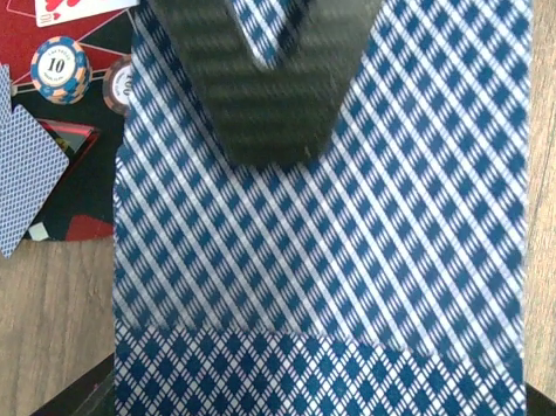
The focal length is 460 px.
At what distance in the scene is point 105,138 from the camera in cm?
30.5

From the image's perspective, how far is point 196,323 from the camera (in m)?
0.069

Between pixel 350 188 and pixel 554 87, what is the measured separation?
0.237m

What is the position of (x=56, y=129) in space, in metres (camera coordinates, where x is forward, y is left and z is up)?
(0.306, 0.146, 0.052)

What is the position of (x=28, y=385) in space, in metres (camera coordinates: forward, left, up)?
(0.308, 0.164, -0.117)

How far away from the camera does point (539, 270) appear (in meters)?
0.238

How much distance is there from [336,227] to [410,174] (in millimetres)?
12

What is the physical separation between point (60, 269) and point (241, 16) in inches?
11.25

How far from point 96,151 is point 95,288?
0.294ft

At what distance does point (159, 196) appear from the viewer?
7.1 centimetres

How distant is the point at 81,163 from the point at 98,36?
0.286 feet

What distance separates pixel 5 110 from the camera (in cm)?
31.3

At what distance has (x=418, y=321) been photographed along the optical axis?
0.196 feet

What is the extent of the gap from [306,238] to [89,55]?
0.987 ft

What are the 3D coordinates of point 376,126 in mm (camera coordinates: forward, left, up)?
(63, -14, 11)

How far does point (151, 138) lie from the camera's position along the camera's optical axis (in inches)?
2.76

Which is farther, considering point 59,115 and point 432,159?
point 59,115

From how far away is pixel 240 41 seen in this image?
0.204 feet

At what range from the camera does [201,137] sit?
7.0 centimetres

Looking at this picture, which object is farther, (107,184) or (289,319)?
(107,184)

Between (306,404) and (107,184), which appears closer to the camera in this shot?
(306,404)
